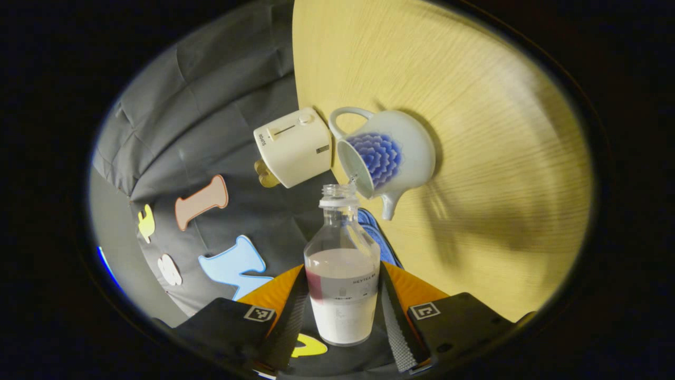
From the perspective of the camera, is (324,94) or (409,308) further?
(324,94)

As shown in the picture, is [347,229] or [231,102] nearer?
[347,229]

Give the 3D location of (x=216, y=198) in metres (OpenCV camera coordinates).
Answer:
(-0.464, 0.028, 0.516)

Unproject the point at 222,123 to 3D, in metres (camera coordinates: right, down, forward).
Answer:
(-0.447, -0.299, 0.485)

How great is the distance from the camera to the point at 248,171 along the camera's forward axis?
0.547 meters

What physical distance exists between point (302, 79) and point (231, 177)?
45.3cm

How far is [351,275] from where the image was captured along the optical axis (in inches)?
3.81

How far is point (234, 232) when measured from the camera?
0.494 m

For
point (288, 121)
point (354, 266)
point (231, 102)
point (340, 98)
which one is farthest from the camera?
point (231, 102)

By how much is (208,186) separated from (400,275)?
709 mm

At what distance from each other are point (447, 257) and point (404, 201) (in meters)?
0.115

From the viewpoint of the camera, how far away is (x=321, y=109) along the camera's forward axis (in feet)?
1.049

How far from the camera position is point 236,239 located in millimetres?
488

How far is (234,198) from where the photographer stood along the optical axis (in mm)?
522

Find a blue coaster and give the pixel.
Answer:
[377, 234]

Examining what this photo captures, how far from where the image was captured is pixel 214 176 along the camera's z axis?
1.753 feet

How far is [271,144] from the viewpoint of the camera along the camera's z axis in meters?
0.303

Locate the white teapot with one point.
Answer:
[390,155]

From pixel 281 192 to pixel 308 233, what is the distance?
174 millimetres

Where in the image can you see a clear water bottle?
(343, 279)
